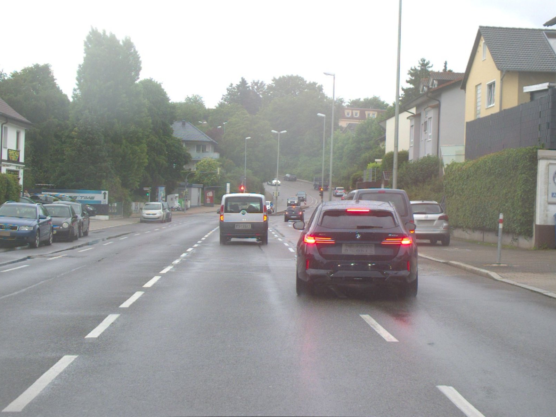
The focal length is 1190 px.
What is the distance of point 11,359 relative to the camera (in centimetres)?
1137

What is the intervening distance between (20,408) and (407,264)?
31.5ft

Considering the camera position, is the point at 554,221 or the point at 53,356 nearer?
the point at 53,356

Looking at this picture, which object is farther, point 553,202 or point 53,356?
point 553,202

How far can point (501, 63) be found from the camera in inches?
2646

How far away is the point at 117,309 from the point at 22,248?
2197 centimetres

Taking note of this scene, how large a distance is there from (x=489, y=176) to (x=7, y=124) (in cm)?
4305

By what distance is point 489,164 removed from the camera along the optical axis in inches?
1680

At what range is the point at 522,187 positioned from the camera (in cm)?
3751

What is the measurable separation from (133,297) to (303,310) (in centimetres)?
286

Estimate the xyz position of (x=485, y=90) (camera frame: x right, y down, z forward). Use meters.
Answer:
(12.53, -7.06, 71.98)

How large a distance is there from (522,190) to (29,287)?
68.5 ft

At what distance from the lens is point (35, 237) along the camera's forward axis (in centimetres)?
3782

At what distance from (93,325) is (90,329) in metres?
0.39

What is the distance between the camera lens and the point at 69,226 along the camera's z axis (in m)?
43.9

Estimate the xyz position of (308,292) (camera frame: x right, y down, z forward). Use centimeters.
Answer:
(45, 124, 1765)

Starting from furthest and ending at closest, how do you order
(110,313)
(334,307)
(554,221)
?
(554,221) > (334,307) > (110,313)

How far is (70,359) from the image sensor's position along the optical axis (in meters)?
11.4

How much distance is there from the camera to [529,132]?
3945 cm

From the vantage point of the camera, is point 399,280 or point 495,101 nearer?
point 399,280

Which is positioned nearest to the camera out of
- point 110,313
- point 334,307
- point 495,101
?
point 110,313

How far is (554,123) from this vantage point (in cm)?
3571

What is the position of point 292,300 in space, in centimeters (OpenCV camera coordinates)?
(23, 141, 1843)
